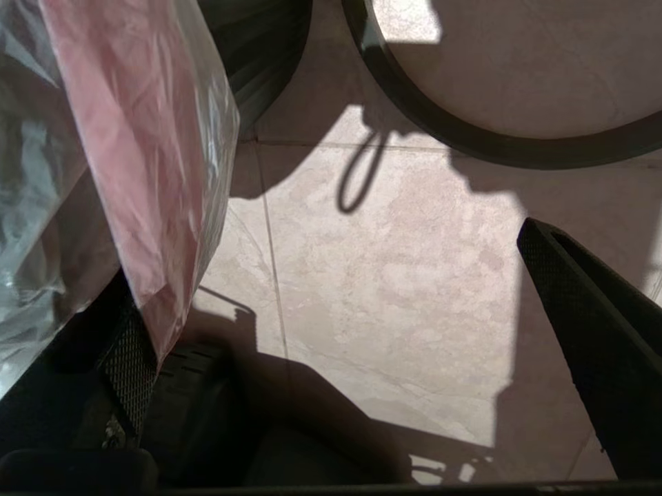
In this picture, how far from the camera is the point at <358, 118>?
about 32.0 cm
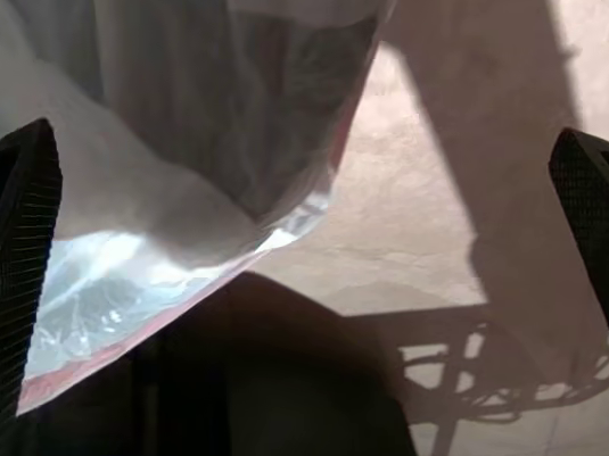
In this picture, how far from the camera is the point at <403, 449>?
about 60.5 cm
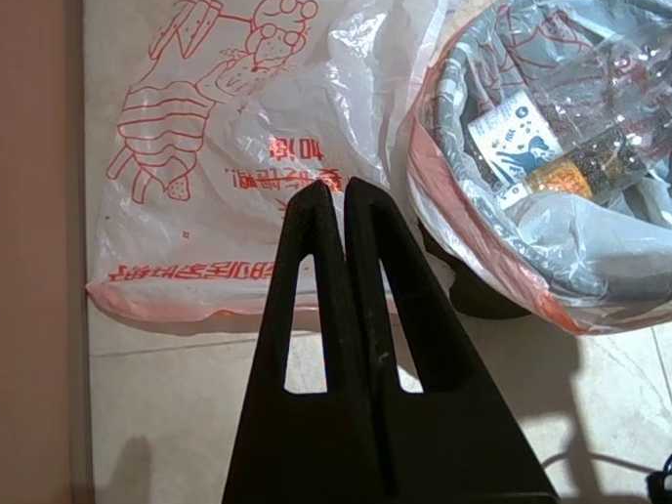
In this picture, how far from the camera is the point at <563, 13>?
about 49.9 cm
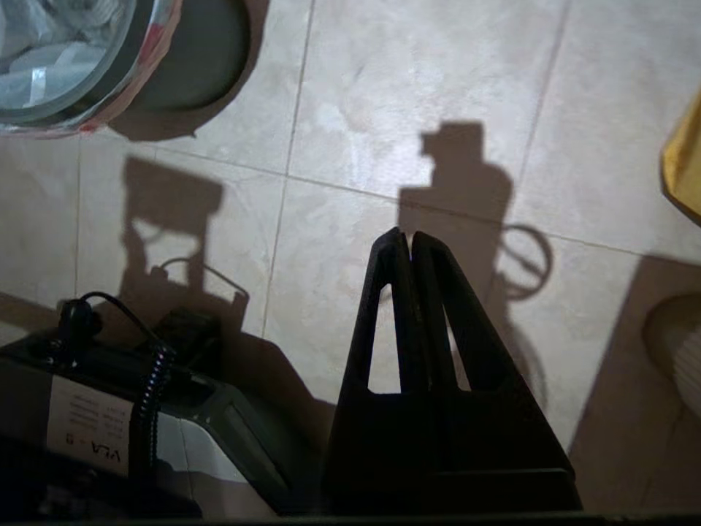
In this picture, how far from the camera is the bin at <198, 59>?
about 49.5 cm
